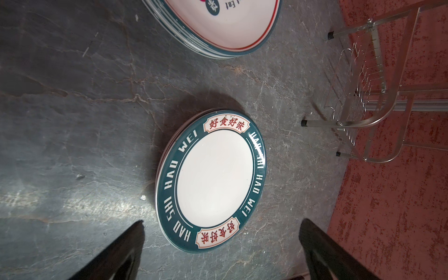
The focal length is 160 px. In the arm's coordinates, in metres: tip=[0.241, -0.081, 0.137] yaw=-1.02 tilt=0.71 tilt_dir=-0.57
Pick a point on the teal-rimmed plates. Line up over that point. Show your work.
Teal-rimmed plates: pixel (216, 174)
Spot straight below the gripper: (167, 175)
Offset right in the picture ≈ 0.082 m
Offset up in the picture ≈ -0.027 m
Picture right, in the arm's axes = (cos(yaw), sin(yaw)) = (cos(-1.02), sin(-1.02)) = (0.523, -0.852)
Picture up, in the arm's axes = (-sin(yaw), cos(yaw)) = (0.852, 0.523)
Move = offset right × picture right + offset up × picture up = 0.082 × (0.523, -0.852) + (-0.027) × (0.852, 0.523) = (0.020, -0.084) m
Goal = tip + move = (0.241, -0.081) + (0.020, -0.084) = (0.261, -0.165) m
Length of the move = √(0.020² + (-0.084)²) = 0.086 m
Already lined up (within 0.02 m)? 0.086 ≥ 0.02, so no
